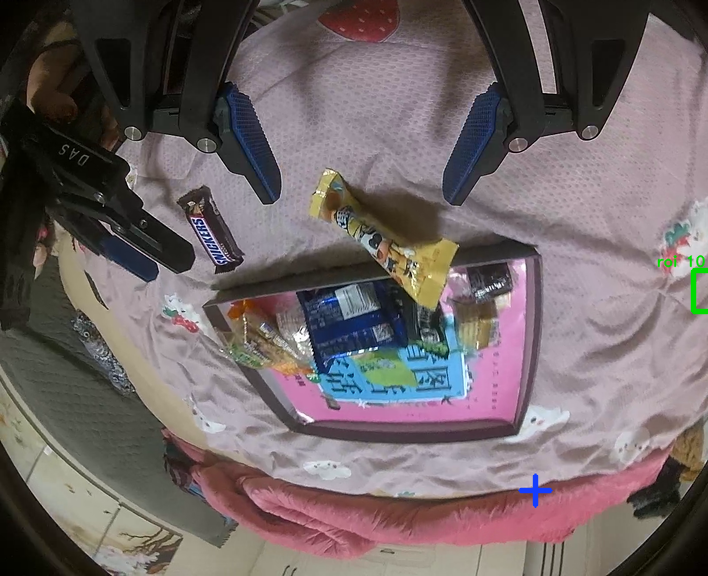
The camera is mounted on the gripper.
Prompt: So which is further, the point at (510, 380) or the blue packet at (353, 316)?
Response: point at (510, 380)

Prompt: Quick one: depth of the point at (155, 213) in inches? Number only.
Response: 9.3

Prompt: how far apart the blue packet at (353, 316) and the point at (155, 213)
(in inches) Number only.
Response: 9.6

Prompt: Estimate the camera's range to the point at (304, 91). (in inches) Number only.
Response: 6.1

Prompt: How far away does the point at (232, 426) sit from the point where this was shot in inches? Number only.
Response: 17.3

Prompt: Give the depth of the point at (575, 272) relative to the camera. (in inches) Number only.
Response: 6.4

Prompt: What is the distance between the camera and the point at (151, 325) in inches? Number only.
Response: 14.9

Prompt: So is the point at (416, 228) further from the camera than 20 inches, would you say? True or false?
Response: False

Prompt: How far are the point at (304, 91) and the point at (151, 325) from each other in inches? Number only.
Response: 18.0

